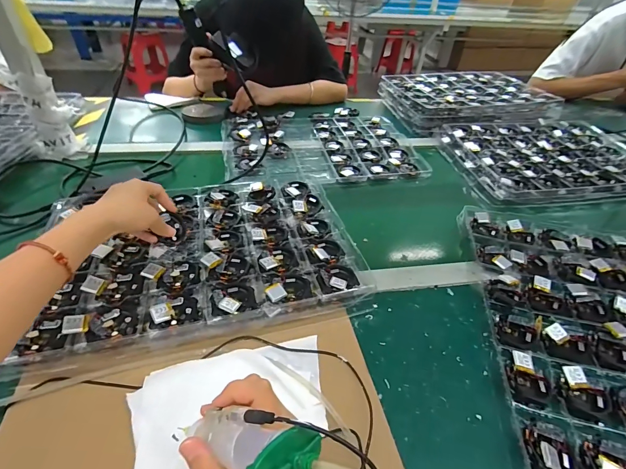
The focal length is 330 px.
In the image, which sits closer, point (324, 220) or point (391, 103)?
point (324, 220)

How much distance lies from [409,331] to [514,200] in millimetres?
409

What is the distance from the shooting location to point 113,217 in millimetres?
355

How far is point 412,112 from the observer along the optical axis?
2.966 feet

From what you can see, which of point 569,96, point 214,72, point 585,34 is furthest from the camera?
point 569,96

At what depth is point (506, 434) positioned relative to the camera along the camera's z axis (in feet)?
1.112

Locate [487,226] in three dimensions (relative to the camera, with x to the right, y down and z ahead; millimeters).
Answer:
(307, -13, 579)

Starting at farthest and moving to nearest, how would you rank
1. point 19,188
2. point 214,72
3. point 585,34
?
point 585,34
point 214,72
point 19,188

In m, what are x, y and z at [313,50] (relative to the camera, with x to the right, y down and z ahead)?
(0.001, -0.532, 0.953)

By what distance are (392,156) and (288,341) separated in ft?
1.745

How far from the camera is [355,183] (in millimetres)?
711

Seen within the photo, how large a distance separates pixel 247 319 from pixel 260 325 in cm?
1.8

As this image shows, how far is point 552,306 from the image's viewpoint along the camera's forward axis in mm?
462

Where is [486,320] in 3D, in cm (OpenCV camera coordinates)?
(23.2, 11.6, 44.1)

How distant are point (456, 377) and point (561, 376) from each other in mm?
116

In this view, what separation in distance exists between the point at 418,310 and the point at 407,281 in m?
0.049

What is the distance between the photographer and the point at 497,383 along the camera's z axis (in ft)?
1.244

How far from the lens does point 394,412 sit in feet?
1.155

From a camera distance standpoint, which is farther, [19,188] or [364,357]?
[19,188]

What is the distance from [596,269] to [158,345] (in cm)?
63.2

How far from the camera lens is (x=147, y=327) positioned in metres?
0.376

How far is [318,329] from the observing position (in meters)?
0.416

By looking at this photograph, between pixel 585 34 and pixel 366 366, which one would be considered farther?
pixel 585 34
